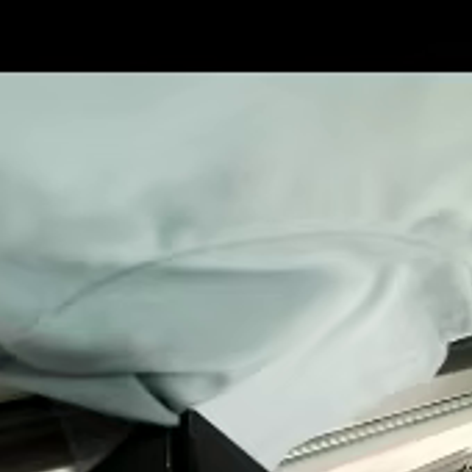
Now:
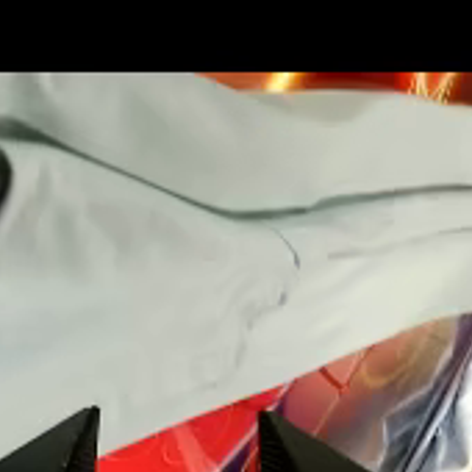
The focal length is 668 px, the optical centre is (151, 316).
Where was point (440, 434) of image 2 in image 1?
out of view
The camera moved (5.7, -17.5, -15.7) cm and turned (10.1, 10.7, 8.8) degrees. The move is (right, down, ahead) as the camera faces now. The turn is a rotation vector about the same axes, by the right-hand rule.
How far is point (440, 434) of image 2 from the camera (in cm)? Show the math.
Same point in image 1: out of view, so can't triangulate
Depth by eye ≈ 81.3 cm
